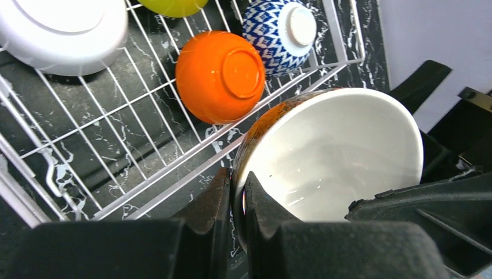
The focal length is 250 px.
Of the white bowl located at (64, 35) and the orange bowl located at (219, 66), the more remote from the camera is the orange bowl.
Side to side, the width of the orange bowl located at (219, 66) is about 102 mm.
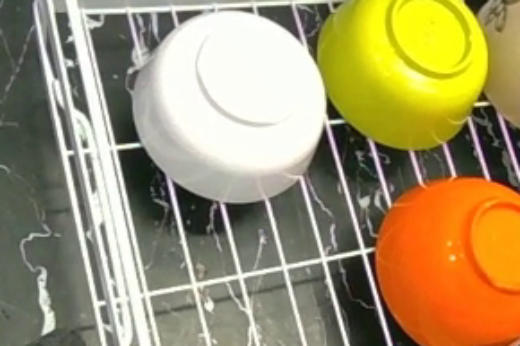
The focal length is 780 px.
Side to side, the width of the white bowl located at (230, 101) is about 102 mm.
